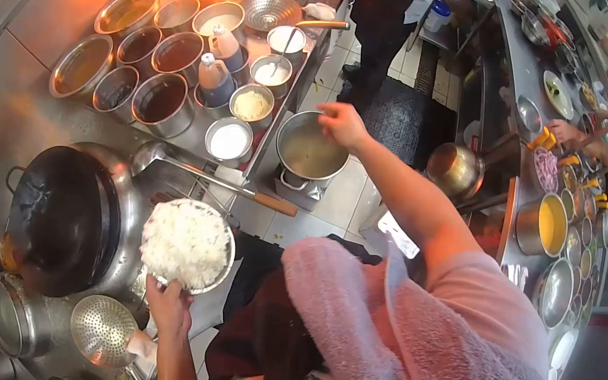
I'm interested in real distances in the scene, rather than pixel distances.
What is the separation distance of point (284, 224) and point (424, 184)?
1142mm

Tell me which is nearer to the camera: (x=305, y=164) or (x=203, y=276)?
(x=203, y=276)

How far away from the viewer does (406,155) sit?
5.372 ft

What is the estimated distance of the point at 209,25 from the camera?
76.1 centimetres

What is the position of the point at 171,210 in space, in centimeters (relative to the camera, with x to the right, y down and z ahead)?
(-22.5, 3.5, 42.2)

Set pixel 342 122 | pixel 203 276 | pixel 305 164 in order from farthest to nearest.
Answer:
pixel 305 164, pixel 342 122, pixel 203 276

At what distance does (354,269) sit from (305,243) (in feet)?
0.218

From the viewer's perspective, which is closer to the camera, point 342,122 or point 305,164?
point 342,122

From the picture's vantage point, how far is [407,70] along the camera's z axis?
1.845m

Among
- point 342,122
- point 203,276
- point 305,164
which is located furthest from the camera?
point 305,164

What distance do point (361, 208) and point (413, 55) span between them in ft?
4.535

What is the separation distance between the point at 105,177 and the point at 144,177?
0.140 m

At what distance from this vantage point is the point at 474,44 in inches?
64.14

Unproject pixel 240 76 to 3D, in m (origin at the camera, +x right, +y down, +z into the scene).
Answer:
(-0.193, -0.359, 0.779)

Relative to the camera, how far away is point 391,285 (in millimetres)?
278

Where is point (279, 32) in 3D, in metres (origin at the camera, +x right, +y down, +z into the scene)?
(-0.064, -0.491, 0.737)

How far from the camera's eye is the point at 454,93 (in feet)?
5.690

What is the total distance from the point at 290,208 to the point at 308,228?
2.678 feet

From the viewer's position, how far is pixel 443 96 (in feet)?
5.920

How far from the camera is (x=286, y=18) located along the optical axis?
90.9 cm

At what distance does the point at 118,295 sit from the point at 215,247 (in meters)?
0.504

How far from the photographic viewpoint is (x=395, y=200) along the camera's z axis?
44.0 cm
